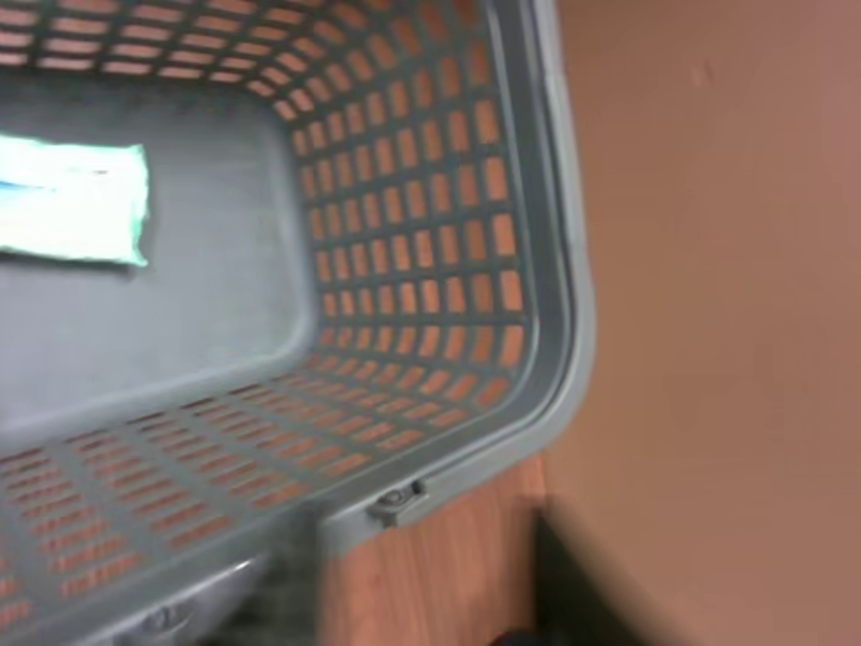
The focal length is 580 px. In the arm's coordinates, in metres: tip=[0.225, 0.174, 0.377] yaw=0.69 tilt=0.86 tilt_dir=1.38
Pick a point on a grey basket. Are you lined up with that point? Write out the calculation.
Grey basket: at (334, 359)
Spot straight below the gripper: (45, 394)
Error right in the image ≈ 0.185 m
Error up in the image ≈ 0.023 m
Image right, in the arm's axes = (cos(yaw), sin(yaw)) = (cos(0.69), sin(0.69)) = (0.771, 0.637)
Image up, in the arm's axes = (-sin(yaw), cos(yaw)) = (-0.637, 0.771)
Move = error right × image right + error up × image up = 0.185 × (0.771, 0.637) + 0.023 × (-0.637, 0.771) = (0.128, 0.136) m
Goal = tip + move = (0.225, 0.174) + (0.128, 0.136) = (0.353, 0.310) m
Length of the move = √(0.128² + 0.136²) = 0.187 m
Lined up (within 0.02 m)? 0.187 ≥ 0.02, so no
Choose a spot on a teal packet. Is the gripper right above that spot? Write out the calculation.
Teal packet: at (27, 196)
Spot straight below the gripper: (45, 394)
Error right in the image ≈ -0.014 m
Error up in the image ≈ 0.124 m
Image right, in the arm's axes = (cos(yaw), sin(yaw)) = (cos(0.69), sin(0.69)) = (0.771, 0.637)
Image up, in the arm's axes = (-sin(yaw), cos(yaw)) = (-0.637, 0.771)
Move = error right × image right + error up × image up = -0.014 × (0.771, 0.637) + 0.124 × (-0.637, 0.771) = (-0.090, 0.087) m
Goal = tip + move = (0.225, 0.174) + (-0.090, 0.087) = (0.135, 0.261) m
Length of the move = √((-0.090)² + 0.087²) = 0.125 m
Lined up (within 0.02 m)? 0.125 ≥ 0.02, so no
